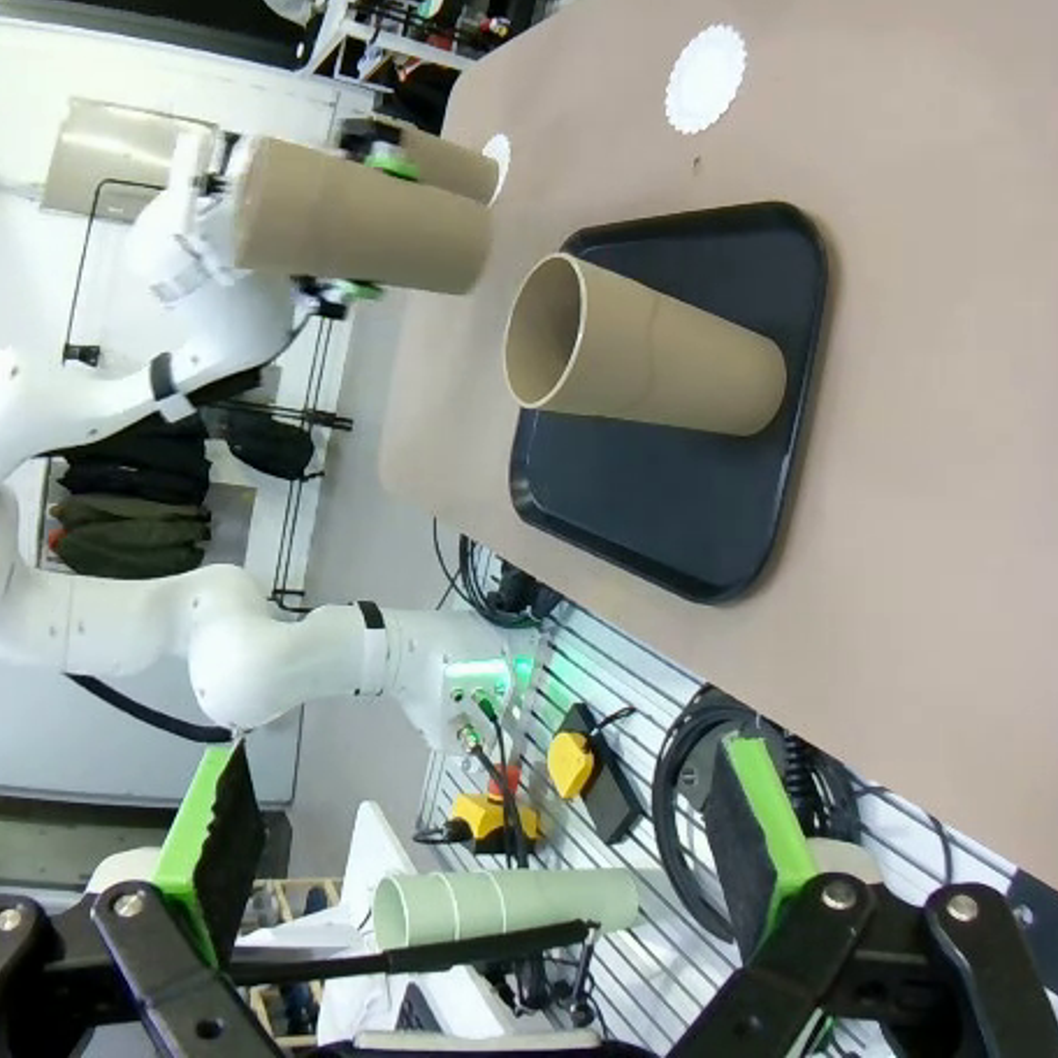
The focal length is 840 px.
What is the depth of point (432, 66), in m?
3.13
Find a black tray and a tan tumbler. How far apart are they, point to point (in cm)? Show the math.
Black tray: pixel (680, 506), depth ≈ 57.0 cm
Tan tumbler: pixel (599, 344), depth ≈ 41.4 cm
Difference in the image plane ≈ 11.5 cm
Depth difference = 57.0 − 41.4 = 15.6 cm
Total distance = √(difference in the image plane² + depth difference²) = √(11.5² + 15.6²) = 19.4 cm
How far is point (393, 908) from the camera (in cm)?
70.4
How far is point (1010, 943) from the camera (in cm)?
7.9
